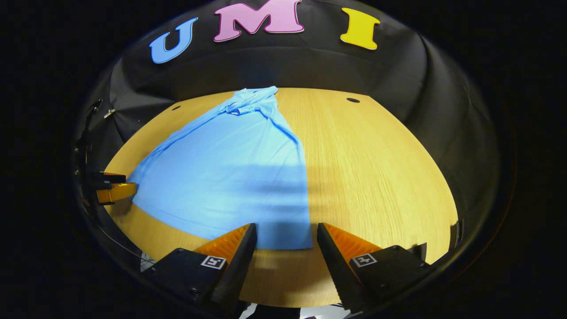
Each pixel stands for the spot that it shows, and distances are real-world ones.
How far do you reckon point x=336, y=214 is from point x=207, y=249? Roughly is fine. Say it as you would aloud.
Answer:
one hundred thirty-nine millimetres
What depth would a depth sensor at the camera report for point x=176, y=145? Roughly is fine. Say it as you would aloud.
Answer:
two hundred sixty-four millimetres
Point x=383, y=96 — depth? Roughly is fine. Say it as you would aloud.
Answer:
four hundred eighty-six millimetres
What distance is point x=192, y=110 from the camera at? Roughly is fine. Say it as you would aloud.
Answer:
four hundred forty-one millimetres
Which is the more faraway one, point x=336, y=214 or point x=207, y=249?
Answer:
point x=336, y=214
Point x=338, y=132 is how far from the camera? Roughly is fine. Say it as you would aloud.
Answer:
two hundred seventy millimetres
